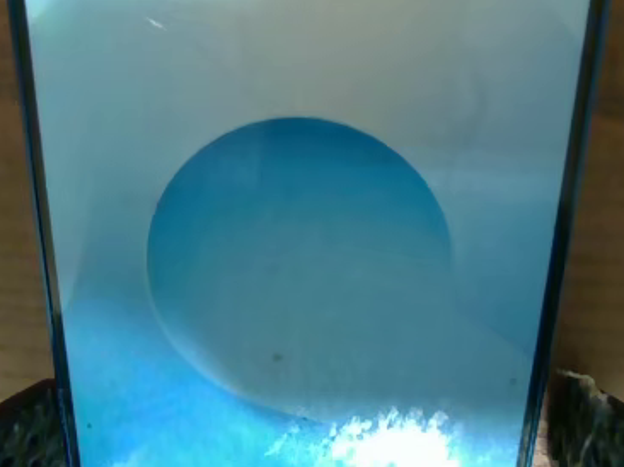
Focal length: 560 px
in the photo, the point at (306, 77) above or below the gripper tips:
above
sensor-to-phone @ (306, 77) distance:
3 inches
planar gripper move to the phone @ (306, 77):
0 inches to the left and 2 inches up
